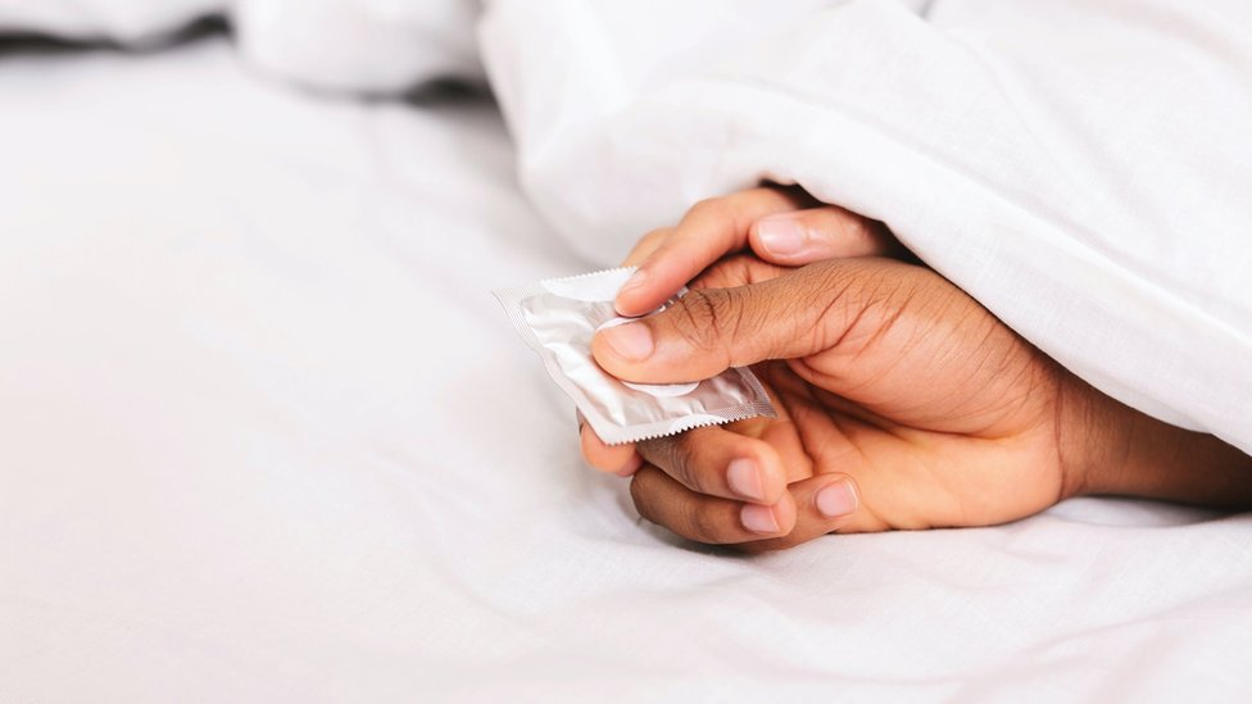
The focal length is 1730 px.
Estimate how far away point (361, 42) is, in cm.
57.8
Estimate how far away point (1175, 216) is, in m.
0.39
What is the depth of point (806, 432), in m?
0.44
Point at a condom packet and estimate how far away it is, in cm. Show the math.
Location: (603, 393)
Endpoints: (495, 293), (775, 416)
Size in pixels = √((775 - 495)² + (416 - 293)²) = 306 px
Real size ≈ 7.0 cm
Depth = focal length × real size / size in pixels = 1730 × 7.0 / 306 = 39.6 cm
